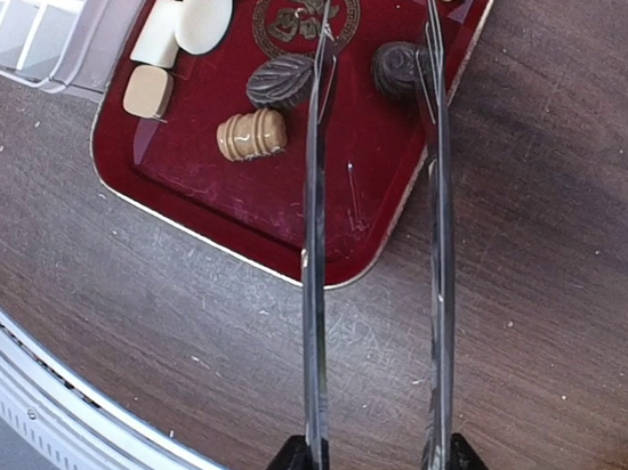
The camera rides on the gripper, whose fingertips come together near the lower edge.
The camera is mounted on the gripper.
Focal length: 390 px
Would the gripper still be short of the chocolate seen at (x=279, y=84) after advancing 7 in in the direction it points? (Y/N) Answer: N
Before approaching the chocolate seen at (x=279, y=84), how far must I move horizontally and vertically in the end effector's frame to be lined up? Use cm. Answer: Left 4 cm and up 9 cm
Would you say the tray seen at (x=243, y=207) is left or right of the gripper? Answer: Left
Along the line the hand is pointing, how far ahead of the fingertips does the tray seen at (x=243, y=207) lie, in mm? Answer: ~114 mm
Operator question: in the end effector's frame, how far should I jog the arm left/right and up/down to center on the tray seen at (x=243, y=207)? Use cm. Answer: Left 6 cm and up 3 cm
